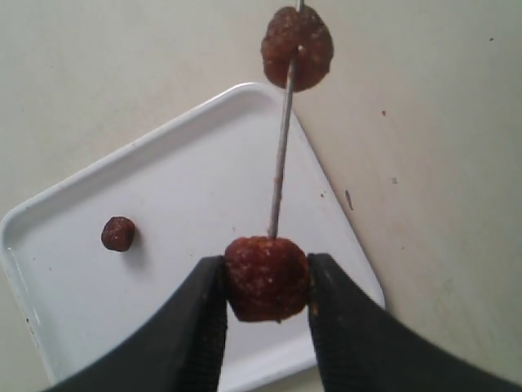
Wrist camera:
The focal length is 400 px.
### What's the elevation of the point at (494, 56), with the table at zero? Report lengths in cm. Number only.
0.0

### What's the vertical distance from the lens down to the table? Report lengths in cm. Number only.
28.2

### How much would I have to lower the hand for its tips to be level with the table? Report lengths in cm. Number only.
16.5

